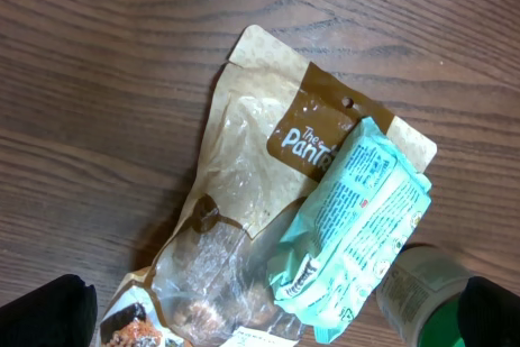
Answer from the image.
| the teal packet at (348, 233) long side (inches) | 4.6 |
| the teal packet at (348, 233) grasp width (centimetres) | 6.8 |
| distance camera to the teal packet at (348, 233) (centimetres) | 21.4 |
